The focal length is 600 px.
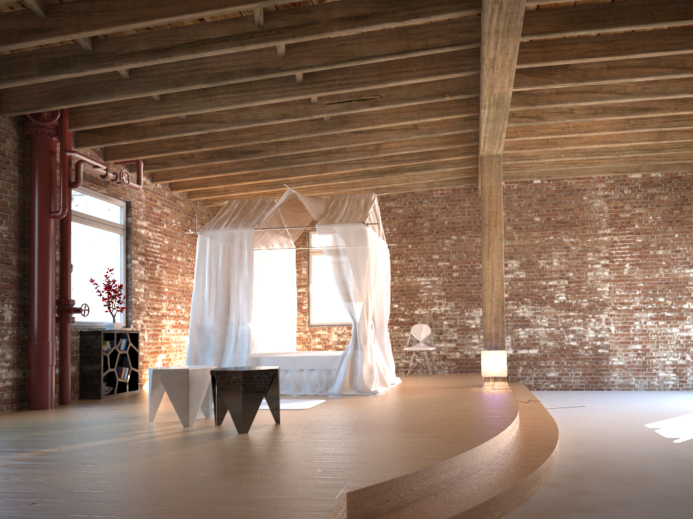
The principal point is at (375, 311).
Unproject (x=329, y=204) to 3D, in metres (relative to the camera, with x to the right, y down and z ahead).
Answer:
(-0.64, -1.45, 8.11)

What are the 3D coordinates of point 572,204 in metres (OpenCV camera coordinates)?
(3.41, -1.86, 10.38)

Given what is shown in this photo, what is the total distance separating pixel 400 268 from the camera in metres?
10.8

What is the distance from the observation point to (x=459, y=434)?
442 centimetres

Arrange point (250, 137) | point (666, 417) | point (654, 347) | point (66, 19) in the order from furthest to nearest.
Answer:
point (654, 347), point (250, 137), point (666, 417), point (66, 19)

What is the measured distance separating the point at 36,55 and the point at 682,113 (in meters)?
7.13

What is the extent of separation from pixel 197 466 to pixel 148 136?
5067mm

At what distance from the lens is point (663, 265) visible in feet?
33.2

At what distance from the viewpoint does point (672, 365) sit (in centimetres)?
1003

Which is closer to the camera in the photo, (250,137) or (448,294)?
(250,137)

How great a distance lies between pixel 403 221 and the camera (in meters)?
10.9

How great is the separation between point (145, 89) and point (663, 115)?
605 centimetres

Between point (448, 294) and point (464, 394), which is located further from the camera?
point (448, 294)

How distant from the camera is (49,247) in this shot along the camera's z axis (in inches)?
253

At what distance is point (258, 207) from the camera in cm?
823

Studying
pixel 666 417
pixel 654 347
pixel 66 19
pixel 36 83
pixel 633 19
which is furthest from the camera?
pixel 654 347

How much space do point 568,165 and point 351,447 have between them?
7.44m

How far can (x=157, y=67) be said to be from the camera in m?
5.91

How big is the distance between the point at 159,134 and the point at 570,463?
19.2 feet

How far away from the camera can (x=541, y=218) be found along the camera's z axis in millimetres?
10459

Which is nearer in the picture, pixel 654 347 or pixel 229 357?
pixel 229 357

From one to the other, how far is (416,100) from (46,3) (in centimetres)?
362

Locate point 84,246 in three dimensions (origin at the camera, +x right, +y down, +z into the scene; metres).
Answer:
(-3.73, -0.83, 7.63)
